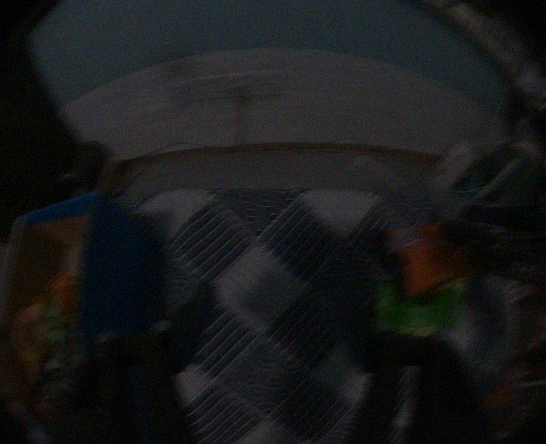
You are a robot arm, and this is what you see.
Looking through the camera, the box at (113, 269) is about 143 mm away.
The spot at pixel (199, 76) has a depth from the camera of 476 mm.
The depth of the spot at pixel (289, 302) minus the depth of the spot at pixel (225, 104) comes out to -366 mm.
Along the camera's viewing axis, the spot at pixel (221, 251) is 226 mm out.
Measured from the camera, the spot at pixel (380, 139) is 730 mm away.
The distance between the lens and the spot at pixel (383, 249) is 223 mm.
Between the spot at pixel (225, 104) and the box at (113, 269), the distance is 625 mm.
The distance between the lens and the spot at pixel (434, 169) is 748 mm.
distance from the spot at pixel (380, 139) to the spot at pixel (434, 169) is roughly 334 mm
